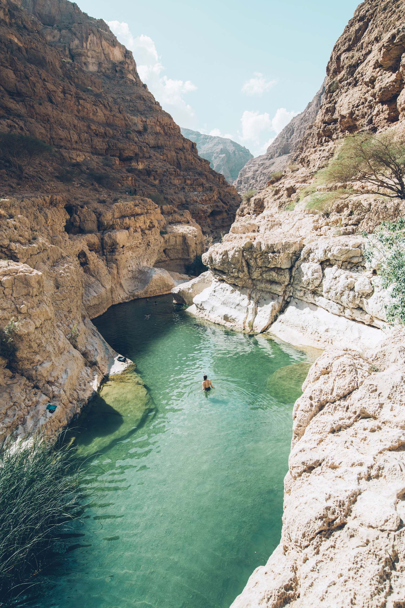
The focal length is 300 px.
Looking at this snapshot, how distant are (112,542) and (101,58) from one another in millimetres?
58721

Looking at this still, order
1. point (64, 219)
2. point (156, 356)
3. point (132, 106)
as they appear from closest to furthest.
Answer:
point (156, 356), point (64, 219), point (132, 106)

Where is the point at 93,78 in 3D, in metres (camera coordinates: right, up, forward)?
(-14.25, 29.42, 38.88)

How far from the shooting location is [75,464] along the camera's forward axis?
713 cm

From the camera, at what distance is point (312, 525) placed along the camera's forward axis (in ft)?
8.65

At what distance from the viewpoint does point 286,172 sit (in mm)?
29955

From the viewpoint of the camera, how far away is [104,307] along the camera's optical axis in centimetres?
2220

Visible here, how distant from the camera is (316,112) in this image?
5953 cm

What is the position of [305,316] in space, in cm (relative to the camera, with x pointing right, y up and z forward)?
(503, -62, 1452)

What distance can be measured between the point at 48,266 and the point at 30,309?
4.03 m

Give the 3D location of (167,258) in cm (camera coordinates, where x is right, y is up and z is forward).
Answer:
(-365, 476, 3105)

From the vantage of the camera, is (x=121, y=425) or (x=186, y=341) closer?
(x=121, y=425)

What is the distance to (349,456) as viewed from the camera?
3.05 m

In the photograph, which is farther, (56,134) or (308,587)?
(56,134)

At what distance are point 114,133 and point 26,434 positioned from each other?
127ft

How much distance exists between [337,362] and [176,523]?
418 centimetres

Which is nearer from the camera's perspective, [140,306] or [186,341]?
[186,341]

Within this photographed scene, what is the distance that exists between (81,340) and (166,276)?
15.8 metres

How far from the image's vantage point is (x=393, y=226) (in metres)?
11.3

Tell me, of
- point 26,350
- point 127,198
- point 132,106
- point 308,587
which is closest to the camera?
point 308,587

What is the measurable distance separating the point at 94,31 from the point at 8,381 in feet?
182

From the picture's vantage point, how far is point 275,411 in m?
8.87

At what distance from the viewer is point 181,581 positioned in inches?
174
